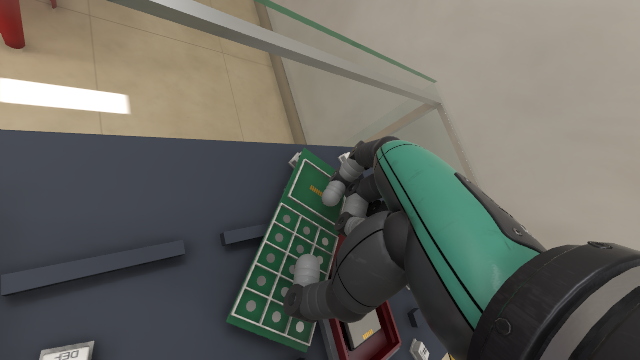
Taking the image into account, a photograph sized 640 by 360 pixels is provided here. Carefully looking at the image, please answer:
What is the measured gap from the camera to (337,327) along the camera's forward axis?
183 millimetres

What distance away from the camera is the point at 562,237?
71.1 centimetres

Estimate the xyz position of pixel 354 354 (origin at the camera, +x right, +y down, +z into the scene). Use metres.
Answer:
(0.026, 0.131, 0.195)

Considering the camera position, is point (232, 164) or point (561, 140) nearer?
point (232, 164)

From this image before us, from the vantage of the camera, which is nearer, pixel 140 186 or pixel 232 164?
pixel 140 186

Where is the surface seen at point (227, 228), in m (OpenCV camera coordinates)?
(-0.061, 0.032, 0.172)

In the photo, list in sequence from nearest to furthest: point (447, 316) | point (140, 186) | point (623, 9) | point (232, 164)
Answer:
1. point (447, 316)
2. point (140, 186)
3. point (232, 164)
4. point (623, 9)

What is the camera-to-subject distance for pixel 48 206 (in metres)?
0.12

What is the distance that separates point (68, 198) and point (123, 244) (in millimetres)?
33

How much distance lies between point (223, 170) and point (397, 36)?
3.559 feet

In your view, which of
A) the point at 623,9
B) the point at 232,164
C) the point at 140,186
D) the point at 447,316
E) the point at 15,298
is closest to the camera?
the point at 447,316

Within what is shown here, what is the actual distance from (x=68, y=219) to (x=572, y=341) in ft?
0.60

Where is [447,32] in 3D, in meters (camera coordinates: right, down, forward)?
(0.439, -0.508, 0.897)

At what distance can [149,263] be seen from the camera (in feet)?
0.46

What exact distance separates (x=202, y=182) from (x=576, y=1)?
3.273ft

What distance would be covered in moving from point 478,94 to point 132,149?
0.96 m

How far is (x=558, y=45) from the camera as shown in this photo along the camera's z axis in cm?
69.6

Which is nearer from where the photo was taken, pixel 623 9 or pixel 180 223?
pixel 180 223

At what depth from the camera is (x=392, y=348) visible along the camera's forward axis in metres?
0.21

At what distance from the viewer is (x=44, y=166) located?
127 mm

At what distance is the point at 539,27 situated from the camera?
0.72m

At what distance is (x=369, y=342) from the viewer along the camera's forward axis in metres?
0.21

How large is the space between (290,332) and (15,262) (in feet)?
0.45
